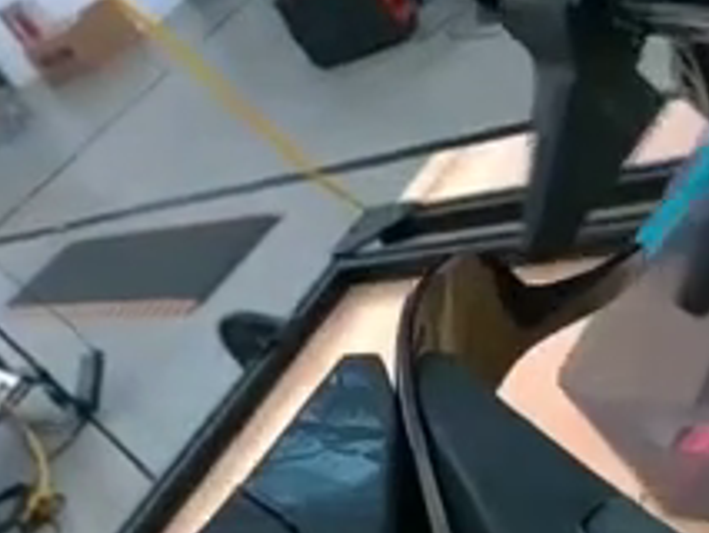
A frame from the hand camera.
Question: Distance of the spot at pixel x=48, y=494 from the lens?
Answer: 294.7cm

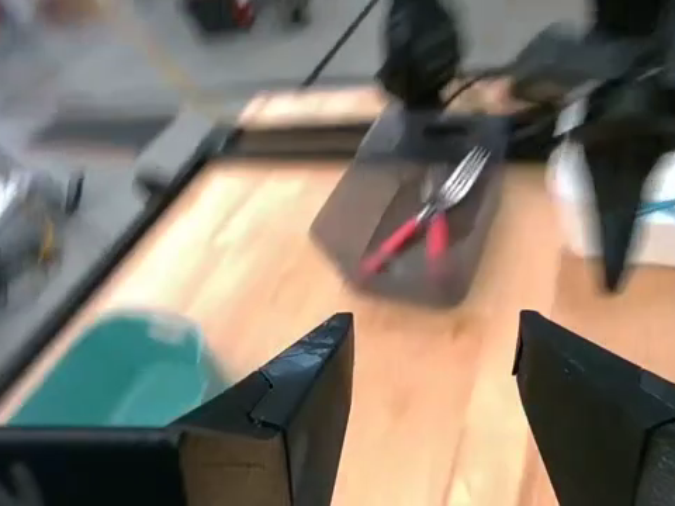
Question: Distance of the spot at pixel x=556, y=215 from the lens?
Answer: 43.2cm

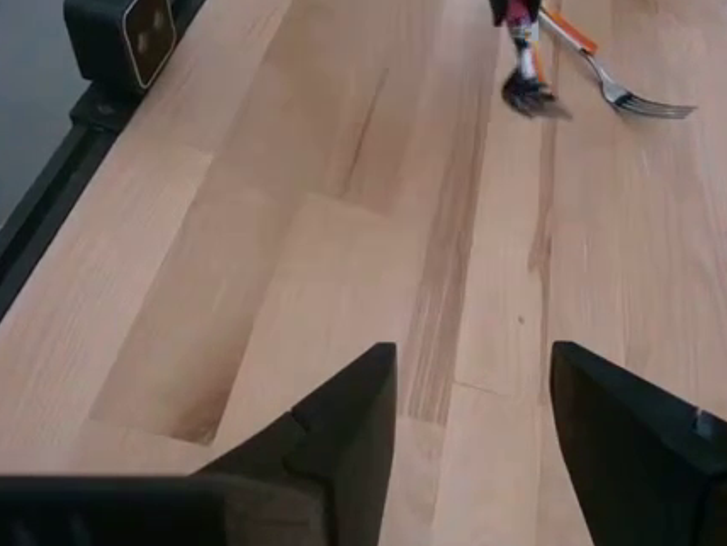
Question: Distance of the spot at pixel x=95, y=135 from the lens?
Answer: 27.8cm

